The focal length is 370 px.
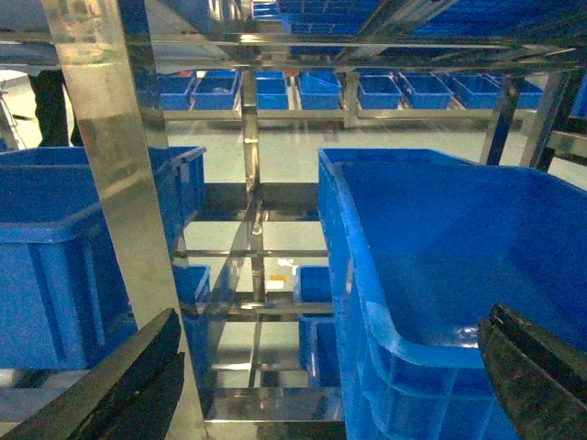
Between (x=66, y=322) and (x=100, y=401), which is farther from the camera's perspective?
(x=66, y=322)

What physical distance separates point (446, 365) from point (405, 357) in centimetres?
2.0

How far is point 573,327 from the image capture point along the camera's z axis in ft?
1.59

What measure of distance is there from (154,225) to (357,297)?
0.15m

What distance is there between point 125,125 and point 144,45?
4.7 cm

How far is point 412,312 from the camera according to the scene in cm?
51.5

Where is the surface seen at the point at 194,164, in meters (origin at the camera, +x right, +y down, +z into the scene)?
(-0.258, -0.161, 0.919)

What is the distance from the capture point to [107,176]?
8.95 inches

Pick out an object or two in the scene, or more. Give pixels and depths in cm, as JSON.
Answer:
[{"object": "shelf post", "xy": [101, 182], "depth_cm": 22.9}]

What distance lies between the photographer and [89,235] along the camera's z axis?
38.2 cm

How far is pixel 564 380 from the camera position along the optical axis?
0.07 metres

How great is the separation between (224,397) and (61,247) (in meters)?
0.22

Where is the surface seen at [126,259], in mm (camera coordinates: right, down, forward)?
(-122, 21, 262)

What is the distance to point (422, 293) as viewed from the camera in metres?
0.55

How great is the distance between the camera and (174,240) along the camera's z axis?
270 millimetres

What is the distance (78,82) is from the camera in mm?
198

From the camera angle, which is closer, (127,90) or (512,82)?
(127,90)

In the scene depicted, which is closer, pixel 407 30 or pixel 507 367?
pixel 507 367
